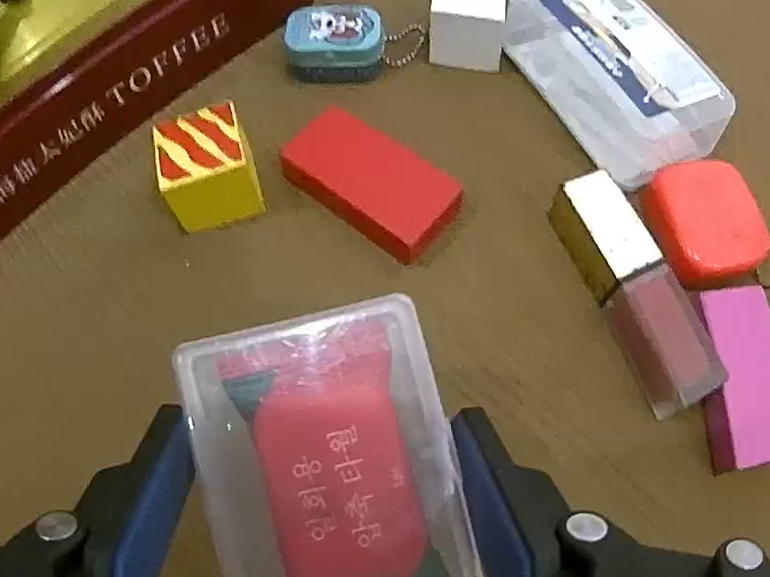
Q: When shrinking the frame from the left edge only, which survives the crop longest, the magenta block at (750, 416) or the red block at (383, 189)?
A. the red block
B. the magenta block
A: B. the magenta block
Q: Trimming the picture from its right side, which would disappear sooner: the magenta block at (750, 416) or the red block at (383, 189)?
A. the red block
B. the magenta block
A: B. the magenta block
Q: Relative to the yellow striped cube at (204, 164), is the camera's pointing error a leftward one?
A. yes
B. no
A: B. no
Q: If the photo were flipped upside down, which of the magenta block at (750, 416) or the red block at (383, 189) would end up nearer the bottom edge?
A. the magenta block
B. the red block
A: B. the red block
